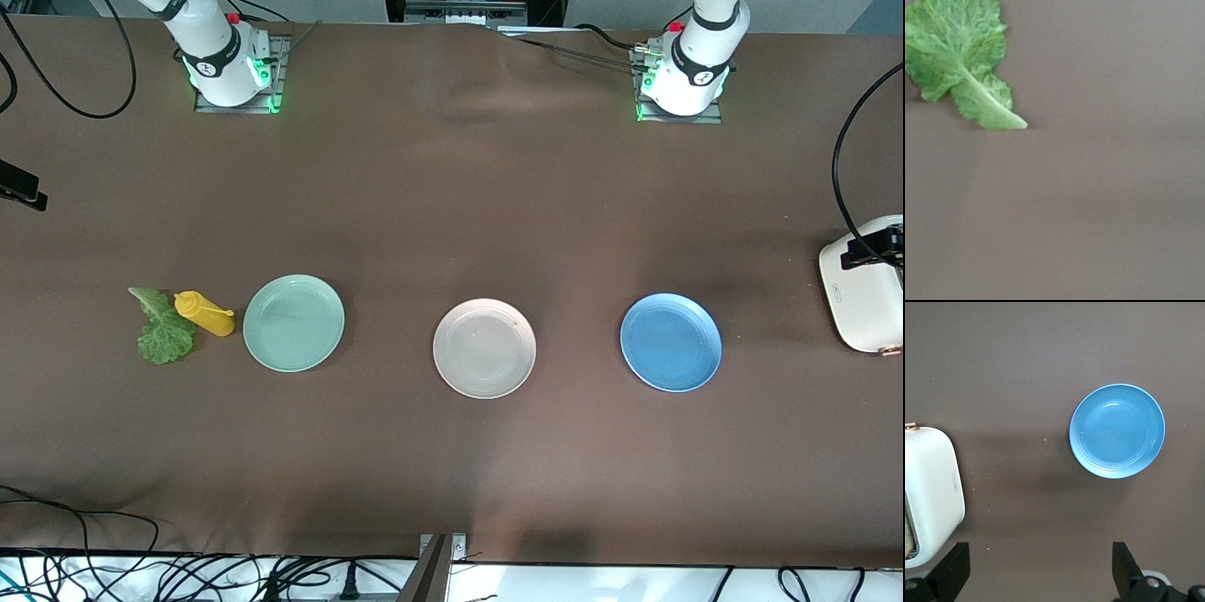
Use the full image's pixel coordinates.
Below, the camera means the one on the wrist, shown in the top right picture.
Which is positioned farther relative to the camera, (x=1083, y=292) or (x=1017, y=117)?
(x=1083, y=292)

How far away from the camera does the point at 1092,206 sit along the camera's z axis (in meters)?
0.623

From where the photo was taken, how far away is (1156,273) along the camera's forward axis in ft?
2.166

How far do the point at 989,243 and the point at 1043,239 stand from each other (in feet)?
0.207

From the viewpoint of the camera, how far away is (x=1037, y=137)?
1.933ft

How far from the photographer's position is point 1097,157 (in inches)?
23.95

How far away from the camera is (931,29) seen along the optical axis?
1.709 ft

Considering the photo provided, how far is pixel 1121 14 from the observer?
1.873ft

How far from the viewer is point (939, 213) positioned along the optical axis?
0.591 metres

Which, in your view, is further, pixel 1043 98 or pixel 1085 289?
pixel 1085 289

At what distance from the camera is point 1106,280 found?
65.1 cm

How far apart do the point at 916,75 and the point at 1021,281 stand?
0.274m

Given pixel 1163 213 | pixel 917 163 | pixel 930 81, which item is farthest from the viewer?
pixel 1163 213

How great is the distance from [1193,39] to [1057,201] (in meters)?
0.226

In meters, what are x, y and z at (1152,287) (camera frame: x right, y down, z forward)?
(0.112, 0.163, 0.664)

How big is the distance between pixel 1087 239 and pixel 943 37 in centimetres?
28.6

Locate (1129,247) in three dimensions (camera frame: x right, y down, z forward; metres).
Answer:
(0.083, 0.114, 0.645)
